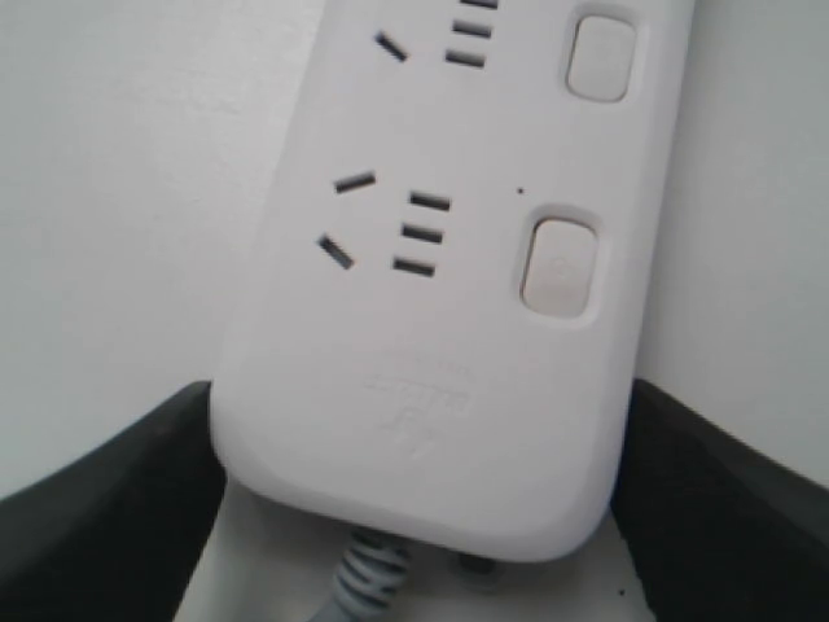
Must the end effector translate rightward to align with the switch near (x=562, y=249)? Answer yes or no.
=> yes
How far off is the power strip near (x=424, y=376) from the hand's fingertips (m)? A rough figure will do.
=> Around 0.02 m, I'd say.
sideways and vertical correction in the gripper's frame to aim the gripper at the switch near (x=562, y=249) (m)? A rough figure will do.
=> The gripper should go 0.03 m right and 0.04 m up.
